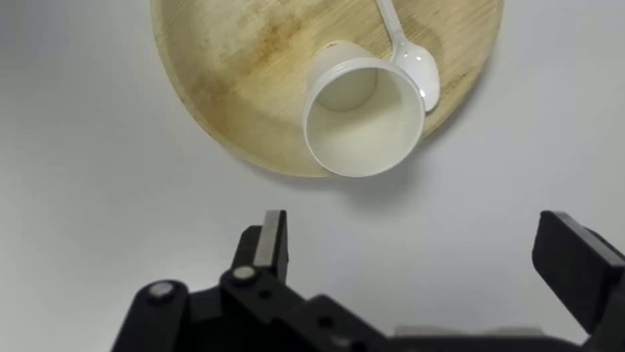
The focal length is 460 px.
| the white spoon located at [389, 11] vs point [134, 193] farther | point [134, 193] |
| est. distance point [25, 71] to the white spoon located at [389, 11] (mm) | 296 |
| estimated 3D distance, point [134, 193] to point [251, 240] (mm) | 333 |
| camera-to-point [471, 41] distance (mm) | 352 |
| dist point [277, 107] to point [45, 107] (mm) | 198 |
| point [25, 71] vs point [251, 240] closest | point [251, 240] |
